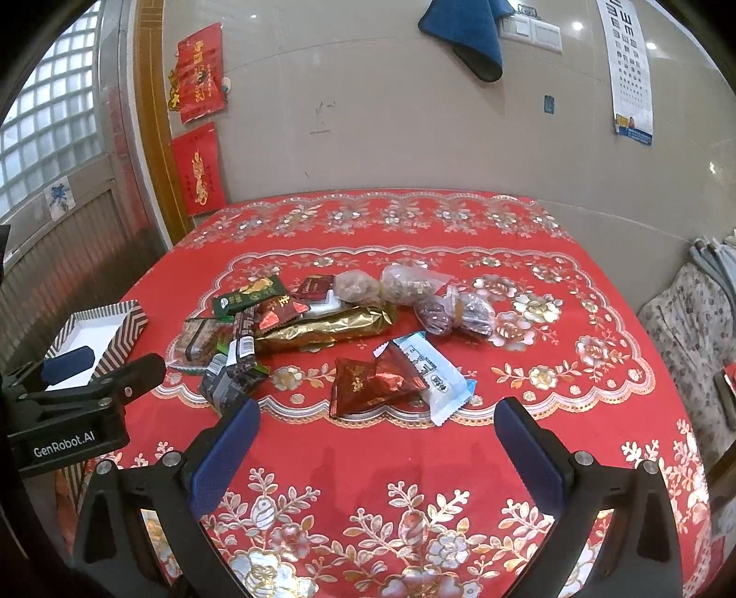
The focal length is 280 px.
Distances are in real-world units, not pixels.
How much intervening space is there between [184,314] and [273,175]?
490 millimetres

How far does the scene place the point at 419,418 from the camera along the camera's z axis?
21.3 cm

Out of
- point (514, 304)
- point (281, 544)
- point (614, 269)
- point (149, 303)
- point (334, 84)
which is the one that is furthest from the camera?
point (614, 269)

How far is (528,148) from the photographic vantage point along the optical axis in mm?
539

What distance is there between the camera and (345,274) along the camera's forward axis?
0.295 meters

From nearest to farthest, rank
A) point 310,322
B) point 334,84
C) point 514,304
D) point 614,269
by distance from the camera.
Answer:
point 310,322
point 514,304
point 334,84
point 614,269

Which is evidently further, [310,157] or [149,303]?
[310,157]

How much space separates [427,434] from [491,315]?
0.124 meters

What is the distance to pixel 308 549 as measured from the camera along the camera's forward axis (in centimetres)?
13.6

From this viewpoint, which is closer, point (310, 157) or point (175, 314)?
point (175, 314)

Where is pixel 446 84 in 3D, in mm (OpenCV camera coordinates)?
(164, -530, 471)

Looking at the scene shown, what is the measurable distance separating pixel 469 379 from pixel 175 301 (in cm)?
40.5

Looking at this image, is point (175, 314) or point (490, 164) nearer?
point (175, 314)

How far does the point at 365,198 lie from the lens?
23.59 inches

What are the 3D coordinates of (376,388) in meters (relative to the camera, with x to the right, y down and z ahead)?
(0.001, 0.053, 0.203)

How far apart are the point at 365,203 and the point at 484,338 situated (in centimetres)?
43.2

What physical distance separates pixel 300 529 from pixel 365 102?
0.740 metres

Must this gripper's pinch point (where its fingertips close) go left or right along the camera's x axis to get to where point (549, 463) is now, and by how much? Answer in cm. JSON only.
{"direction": "right", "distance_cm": 5.0}

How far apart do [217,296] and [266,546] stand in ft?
1.041

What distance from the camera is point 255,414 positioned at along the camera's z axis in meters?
0.102

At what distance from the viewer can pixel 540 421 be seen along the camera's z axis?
197mm

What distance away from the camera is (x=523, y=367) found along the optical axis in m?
0.240

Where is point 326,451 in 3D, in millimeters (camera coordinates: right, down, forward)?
(-36, 101, 193)

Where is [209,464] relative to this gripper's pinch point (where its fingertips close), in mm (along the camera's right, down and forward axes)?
(-51, 8, -63)

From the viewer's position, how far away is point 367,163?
0.620 metres

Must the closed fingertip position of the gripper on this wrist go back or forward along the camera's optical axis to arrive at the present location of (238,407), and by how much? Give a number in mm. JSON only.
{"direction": "back", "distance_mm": 35}

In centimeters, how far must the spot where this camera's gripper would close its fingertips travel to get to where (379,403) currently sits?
9.2
